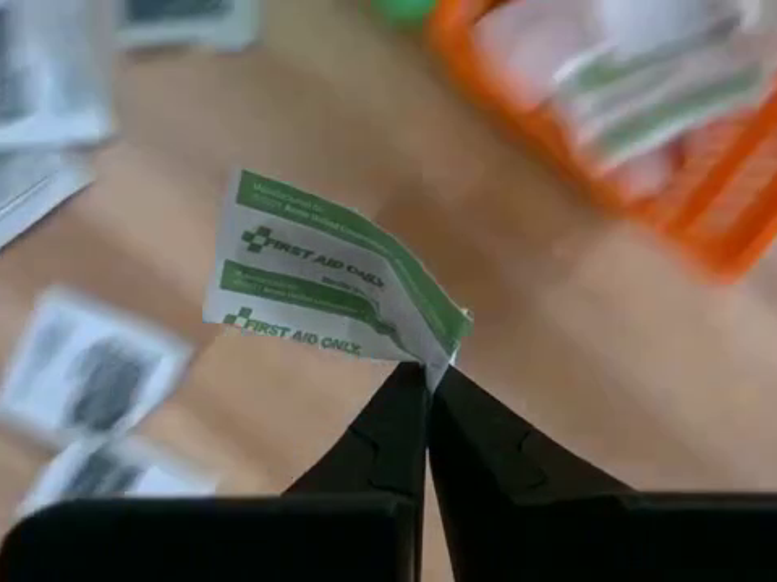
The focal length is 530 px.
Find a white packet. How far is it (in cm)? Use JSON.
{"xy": [99, 364], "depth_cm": 19.4}
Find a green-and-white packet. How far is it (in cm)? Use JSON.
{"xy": [322, 283], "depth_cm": 11.9}
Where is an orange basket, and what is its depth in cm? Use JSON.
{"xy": [764, 154], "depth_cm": 17.7}
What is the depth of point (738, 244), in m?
0.163
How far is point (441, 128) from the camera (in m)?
0.195
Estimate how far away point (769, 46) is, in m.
0.169
